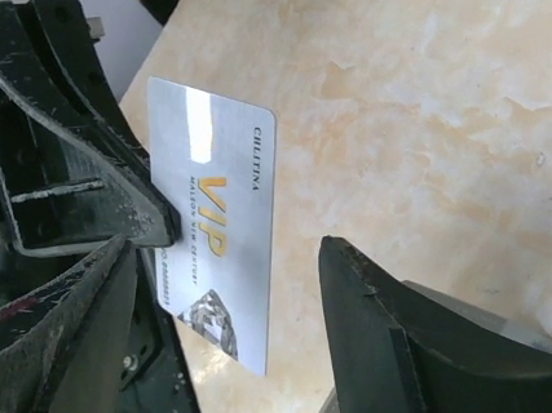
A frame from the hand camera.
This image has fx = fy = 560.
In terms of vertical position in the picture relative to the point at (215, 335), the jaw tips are further up.
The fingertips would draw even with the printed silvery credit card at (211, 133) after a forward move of 2.8 cm.
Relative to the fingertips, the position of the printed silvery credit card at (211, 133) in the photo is higher.
